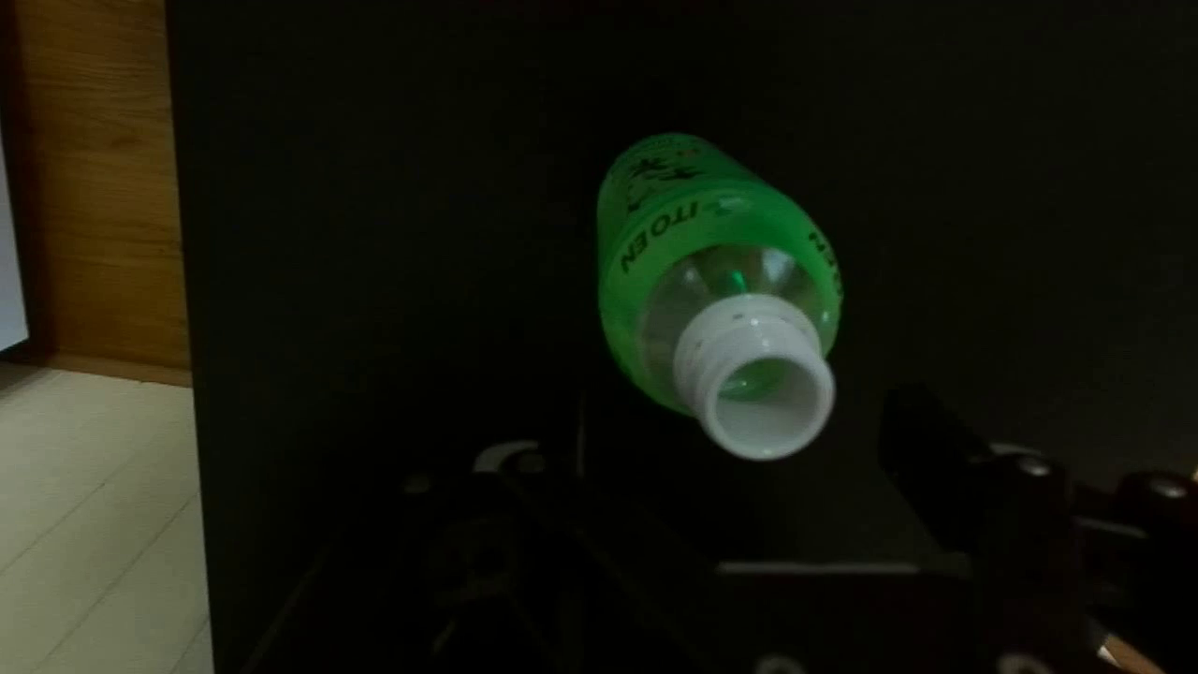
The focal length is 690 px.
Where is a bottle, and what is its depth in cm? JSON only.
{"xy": [722, 293], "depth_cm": 15.4}
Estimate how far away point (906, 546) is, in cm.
40.6
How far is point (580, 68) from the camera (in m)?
0.30
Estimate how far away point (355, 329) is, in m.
0.35
